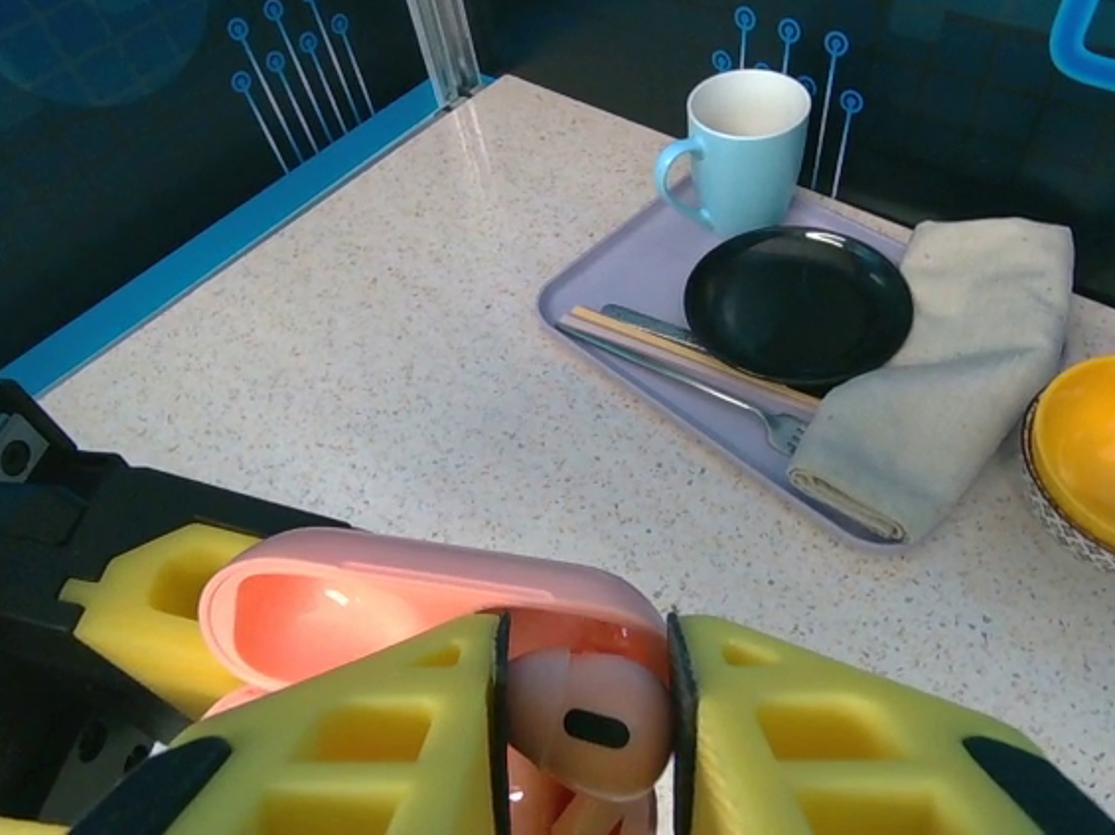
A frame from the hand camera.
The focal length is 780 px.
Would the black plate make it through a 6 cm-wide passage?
no
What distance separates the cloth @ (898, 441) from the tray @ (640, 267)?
23.5 cm
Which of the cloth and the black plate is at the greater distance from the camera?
the black plate
